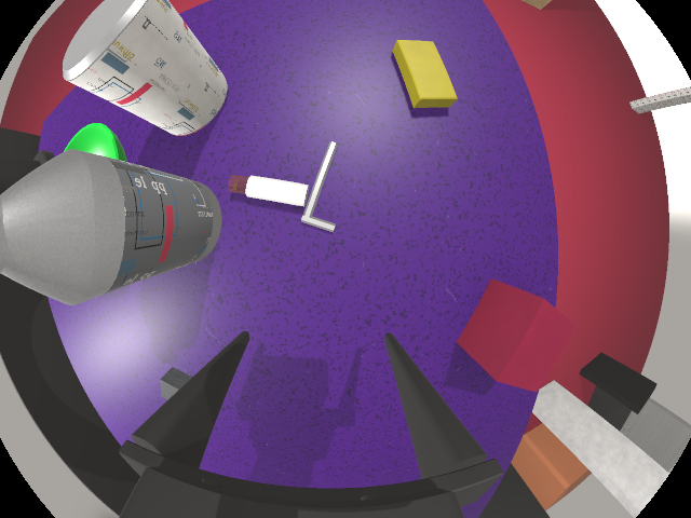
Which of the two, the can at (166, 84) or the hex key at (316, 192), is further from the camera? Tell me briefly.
Probably the hex key.
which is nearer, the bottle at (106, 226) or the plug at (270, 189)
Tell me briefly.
The bottle is closer to the camera.
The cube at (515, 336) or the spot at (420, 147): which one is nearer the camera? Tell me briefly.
Going with the cube at (515, 336).
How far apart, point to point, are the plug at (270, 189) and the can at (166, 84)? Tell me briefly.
Straight line: 99 mm.
